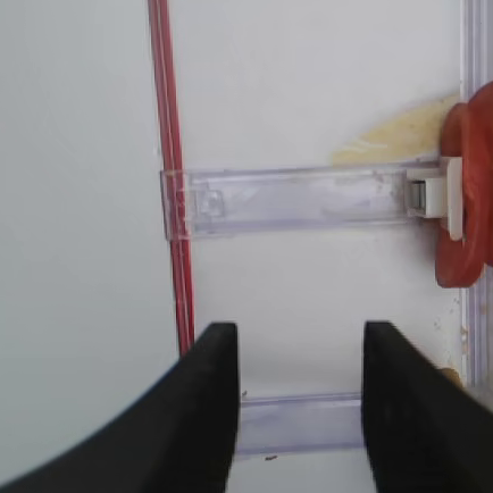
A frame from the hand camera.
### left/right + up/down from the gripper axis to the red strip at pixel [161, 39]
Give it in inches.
left by 2.8 inches and up by 2.3 inches

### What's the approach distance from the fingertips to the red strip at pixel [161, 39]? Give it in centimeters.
21.3 centimeters

